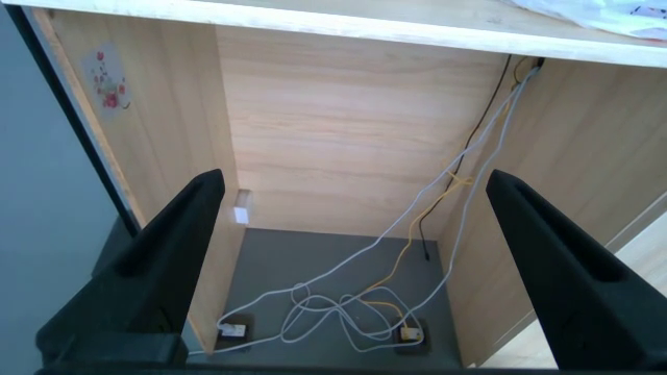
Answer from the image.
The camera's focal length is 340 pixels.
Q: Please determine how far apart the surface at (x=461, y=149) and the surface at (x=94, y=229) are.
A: It comes to 38.7 inches.
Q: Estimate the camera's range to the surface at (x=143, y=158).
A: I'd say 18.0 inches.
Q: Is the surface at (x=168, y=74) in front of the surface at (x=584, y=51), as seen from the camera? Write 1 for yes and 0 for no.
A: 0
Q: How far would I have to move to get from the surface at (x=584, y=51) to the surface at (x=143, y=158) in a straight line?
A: Roughly 20.2 inches.
